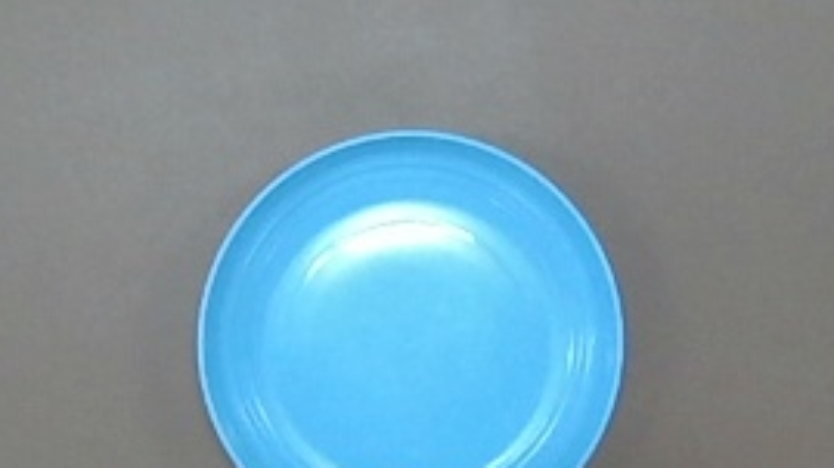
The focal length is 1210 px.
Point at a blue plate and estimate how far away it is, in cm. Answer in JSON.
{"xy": [410, 308], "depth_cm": 57.3}
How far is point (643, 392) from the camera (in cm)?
58.9
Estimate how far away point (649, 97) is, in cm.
57.0
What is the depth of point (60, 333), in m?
0.576
